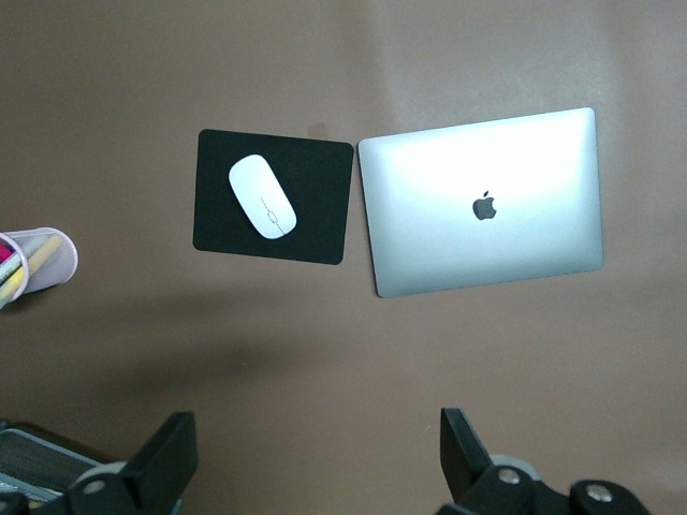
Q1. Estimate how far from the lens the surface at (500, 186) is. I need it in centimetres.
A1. 53.8 centimetres

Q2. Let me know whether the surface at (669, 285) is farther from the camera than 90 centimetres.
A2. no

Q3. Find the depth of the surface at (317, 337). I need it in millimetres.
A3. 580 millimetres

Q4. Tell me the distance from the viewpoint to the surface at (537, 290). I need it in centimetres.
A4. 56.0 centimetres

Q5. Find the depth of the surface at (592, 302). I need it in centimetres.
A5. 56.0 centimetres

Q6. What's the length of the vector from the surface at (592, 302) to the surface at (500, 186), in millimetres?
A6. 204 millimetres

